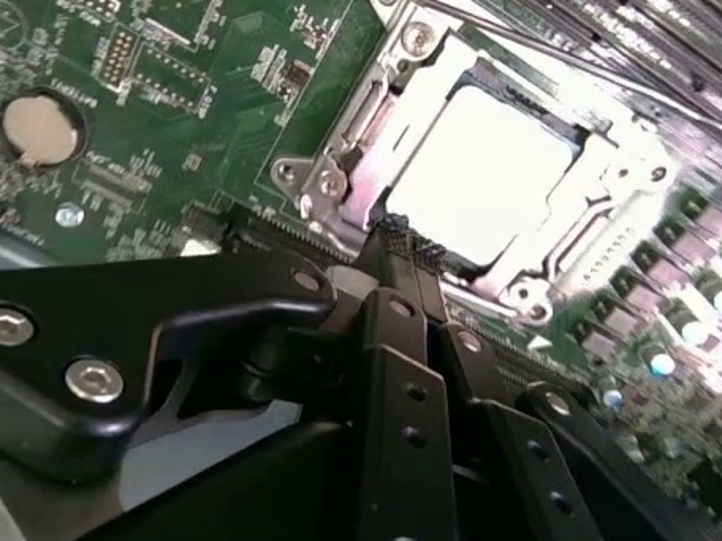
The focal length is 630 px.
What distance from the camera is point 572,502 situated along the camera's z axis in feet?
0.272

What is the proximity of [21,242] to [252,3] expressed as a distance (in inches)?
4.12

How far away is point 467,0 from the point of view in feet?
0.540

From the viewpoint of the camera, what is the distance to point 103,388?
70mm

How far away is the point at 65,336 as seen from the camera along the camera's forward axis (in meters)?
0.074

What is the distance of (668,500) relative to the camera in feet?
0.334

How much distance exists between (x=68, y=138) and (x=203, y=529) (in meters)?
0.146

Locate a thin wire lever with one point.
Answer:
(567, 59)

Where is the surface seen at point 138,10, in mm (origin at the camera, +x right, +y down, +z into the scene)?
(-59, -68, 167)

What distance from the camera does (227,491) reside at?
0.227ft

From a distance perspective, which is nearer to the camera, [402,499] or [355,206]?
[402,499]

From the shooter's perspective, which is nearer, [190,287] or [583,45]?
[190,287]

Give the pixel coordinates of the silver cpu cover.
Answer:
(366, 108)

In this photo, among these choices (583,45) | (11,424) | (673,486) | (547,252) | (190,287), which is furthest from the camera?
(673,486)

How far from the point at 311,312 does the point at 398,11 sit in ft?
0.315

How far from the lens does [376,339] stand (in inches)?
4.07

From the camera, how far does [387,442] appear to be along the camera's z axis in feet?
0.255

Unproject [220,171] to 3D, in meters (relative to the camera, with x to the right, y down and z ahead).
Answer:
(-0.042, -0.029, 0.187)

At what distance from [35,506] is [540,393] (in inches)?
3.43
